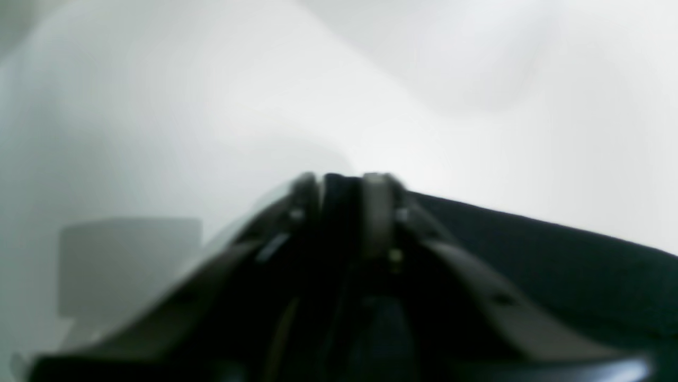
what depth is the spot at column 306, row 157 at
Measure in meters.
Answer:
0.123
Estimate the extra distance from the camera to the spot at column 622, row 63 compared with the spot at column 48, row 317. Measure in meters.
Answer:
0.028
Estimate the camera's range to the spot at column 517, row 130. Measure in meters.
Answer:
0.135
Next, the distance between the spot at column 653, row 153 and the spot at column 622, row 63. Measure in meters.
Answer:
0.048
